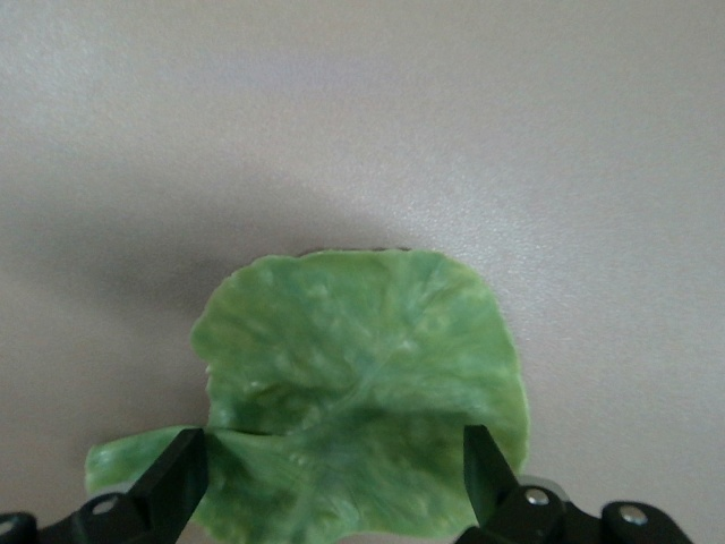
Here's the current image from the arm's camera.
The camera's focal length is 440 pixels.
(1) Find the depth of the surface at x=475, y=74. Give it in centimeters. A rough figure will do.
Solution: around 14 cm
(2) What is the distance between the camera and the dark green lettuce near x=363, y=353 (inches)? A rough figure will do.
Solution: around 6 in
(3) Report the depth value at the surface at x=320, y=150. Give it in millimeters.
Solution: around 145 mm
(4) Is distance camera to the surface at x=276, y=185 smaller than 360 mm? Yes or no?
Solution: yes
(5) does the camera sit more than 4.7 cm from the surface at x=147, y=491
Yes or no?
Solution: yes
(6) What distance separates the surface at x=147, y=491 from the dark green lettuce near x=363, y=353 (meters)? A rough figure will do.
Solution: around 0.07 m
